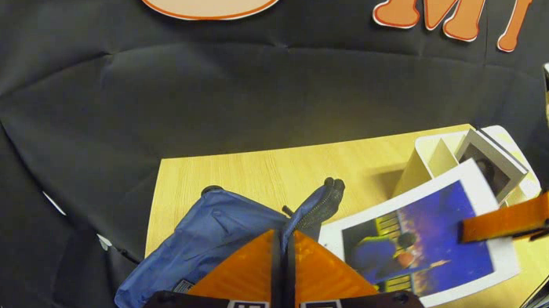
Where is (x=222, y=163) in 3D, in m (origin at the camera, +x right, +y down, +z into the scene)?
(-0.140, 0.030, 0.665)

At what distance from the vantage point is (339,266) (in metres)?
0.10

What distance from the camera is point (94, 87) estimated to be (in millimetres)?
413

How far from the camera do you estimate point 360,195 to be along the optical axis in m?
0.58

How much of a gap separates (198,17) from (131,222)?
0.67m

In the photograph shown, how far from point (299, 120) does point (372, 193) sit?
0.917 ft

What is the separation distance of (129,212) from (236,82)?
1.727 ft

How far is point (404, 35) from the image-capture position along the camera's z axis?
1.464 feet

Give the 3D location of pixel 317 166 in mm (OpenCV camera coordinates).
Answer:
(112, 39, 655)

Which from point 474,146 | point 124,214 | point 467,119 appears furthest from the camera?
point 467,119

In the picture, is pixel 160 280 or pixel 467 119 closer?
pixel 160 280

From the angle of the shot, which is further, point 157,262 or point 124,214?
point 124,214

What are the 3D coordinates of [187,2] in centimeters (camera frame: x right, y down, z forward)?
(-15.5, -29.3, 34.2)

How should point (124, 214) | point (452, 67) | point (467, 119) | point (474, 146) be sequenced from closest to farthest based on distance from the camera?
point (474, 146), point (452, 67), point (124, 214), point (467, 119)

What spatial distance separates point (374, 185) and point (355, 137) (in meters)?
0.19

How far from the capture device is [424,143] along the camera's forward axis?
0.47 meters

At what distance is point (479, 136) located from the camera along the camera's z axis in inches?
15.25

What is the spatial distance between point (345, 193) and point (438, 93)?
0.45m

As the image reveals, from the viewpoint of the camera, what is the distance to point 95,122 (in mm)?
464

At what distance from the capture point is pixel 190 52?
16.87 inches

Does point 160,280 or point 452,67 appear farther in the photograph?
point 452,67

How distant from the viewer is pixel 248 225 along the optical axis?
0.41m

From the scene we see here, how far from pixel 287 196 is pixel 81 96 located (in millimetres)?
533
